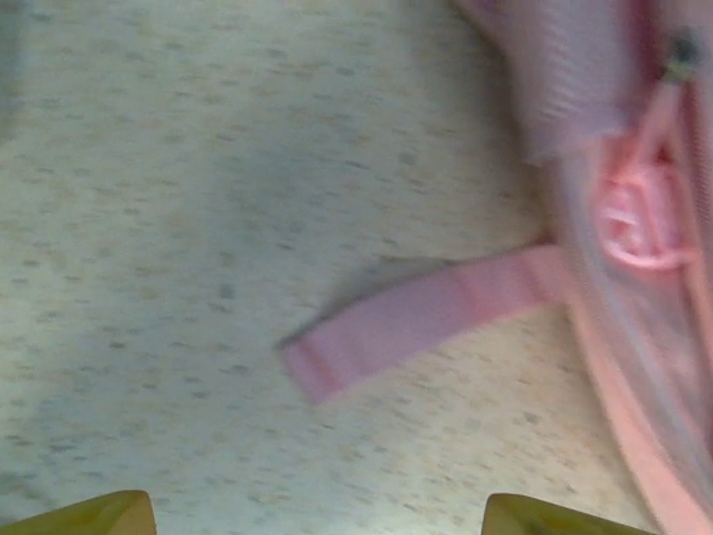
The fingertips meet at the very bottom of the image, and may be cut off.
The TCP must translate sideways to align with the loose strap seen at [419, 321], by 3.9 cm to the right.
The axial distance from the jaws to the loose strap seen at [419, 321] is 11.9 cm.
